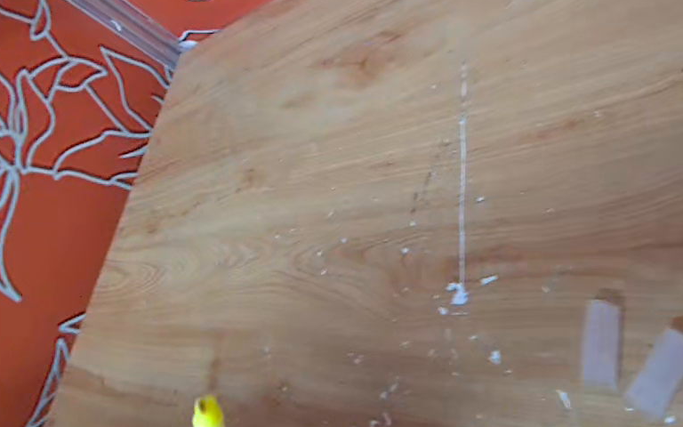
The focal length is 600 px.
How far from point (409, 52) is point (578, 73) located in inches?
6.41

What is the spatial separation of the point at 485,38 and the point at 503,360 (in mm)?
225

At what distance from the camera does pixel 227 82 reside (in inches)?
29.07

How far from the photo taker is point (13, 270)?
74.8 cm

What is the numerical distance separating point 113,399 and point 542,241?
0.475 metres

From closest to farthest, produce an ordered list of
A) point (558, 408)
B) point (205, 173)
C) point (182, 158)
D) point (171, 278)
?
point (558, 408) < point (171, 278) < point (205, 173) < point (182, 158)

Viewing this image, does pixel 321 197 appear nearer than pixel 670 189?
No

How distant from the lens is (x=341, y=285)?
1.467 feet

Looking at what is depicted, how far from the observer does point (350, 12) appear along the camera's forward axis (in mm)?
588

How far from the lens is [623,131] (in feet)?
1.099

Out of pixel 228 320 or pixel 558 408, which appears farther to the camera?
pixel 228 320

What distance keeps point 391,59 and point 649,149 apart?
244 mm

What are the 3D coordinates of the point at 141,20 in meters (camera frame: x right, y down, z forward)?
(-0.303, -0.275, 0.876)

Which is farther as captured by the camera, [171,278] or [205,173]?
[205,173]

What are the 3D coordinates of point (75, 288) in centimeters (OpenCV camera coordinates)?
(-35.9, 9.2, 80.1)

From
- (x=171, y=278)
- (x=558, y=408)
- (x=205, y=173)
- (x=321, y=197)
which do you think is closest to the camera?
(x=558, y=408)

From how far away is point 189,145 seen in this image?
742 mm

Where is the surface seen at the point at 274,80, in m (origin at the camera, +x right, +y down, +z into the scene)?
(-0.075, -0.139, 0.647)

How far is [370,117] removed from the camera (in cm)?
50.3

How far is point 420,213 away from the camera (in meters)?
0.419

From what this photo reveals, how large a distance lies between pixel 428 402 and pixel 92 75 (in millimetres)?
701

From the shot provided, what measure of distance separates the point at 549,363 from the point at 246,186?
0.363m

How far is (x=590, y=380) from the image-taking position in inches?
11.65
